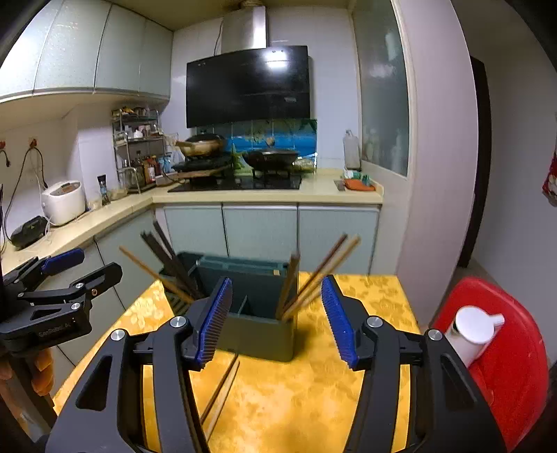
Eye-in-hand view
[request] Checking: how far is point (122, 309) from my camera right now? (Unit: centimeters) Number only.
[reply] 80.3
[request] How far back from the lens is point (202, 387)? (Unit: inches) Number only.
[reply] 10.3
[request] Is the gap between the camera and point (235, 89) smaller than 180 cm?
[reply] Yes.
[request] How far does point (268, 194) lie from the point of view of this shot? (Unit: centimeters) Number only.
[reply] 96.3
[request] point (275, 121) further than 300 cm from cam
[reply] No.
